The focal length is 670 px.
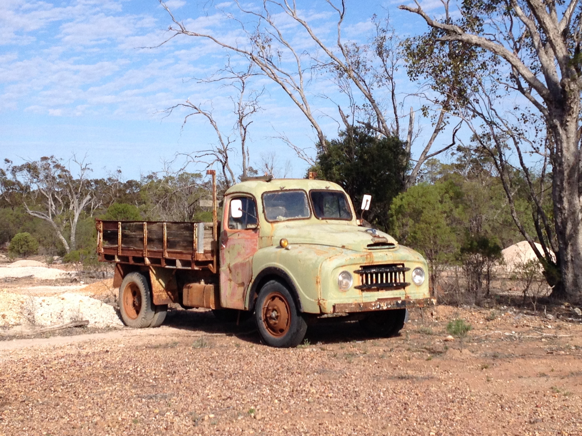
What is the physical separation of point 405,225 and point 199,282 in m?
5.76

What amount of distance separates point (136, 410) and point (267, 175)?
16.0ft

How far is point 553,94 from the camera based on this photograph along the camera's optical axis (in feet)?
39.6

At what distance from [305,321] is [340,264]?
36.7 inches

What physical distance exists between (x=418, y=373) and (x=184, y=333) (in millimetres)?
4824

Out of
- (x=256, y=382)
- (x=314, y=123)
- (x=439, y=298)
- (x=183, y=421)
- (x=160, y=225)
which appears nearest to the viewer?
(x=183, y=421)

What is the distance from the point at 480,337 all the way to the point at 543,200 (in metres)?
11.1

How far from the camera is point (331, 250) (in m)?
8.32

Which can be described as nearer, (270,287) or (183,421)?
(183,421)

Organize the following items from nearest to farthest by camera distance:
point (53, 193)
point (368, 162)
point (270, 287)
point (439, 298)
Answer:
point (270, 287) → point (439, 298) → point (368, 162) → point (53, 193)

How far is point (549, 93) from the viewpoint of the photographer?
39.7 feet

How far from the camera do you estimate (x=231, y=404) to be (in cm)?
585

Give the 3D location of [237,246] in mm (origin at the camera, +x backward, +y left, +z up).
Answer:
(-9570, 770, -414)

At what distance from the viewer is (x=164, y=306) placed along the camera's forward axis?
1158cm

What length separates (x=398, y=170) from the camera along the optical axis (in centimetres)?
1875

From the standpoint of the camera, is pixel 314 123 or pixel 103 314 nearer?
pixel 103 314

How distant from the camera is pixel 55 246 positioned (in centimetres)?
4428

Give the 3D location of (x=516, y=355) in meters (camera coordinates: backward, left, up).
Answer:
(-7.78, -2.64, -1.61)

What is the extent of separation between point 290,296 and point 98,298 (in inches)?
351

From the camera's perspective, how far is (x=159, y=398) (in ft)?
20.1

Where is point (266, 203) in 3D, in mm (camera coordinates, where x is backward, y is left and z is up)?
(-9484, 352, 212)

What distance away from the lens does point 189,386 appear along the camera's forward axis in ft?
21.6

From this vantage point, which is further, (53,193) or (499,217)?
(53,193)
